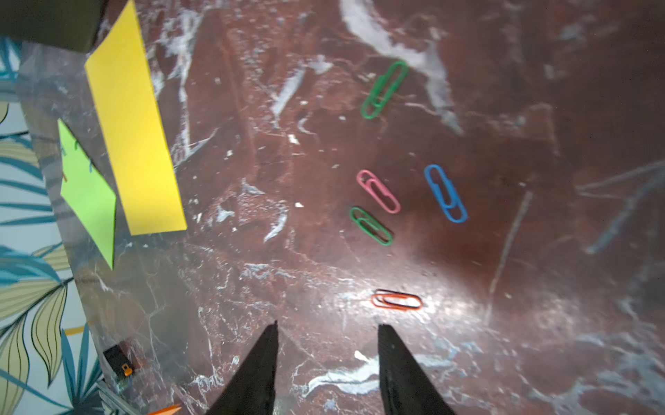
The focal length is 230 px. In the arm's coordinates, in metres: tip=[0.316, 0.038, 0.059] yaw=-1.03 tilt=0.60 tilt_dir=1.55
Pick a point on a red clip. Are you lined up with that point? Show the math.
Red clip: at (396, 299)
Where the gripper would land if lowered vertically: (372, 283)
Offset right in the image ≈ 0.014 m
Offset up in the image ≈ -0.005 m
Image right, in the arm's axes = (cos(yaw), sin(yaw)) = (cos(-1.03), sin(-1.03)) = (0.515, -0.857)
Image up, in the arm's axes = (-sin(yaw), cos(yaw)) = (0.857, 0.515)
Move = offset right * image right + offset up * image up = 0.014 * (0.515, -0.857) + (-0.005) * (0.857, 0.515) = (0.003, -0.015) m
Target = tip + move = (0.316, 0.038) + (0.003, -0.015) = (0.319, 0.023) m
Distance to move = sqrt(0.003^2 + (-0.015)^2) = 0.015 m
Lined up (within 0.02 m)? 0.015 < 0.02, so yes
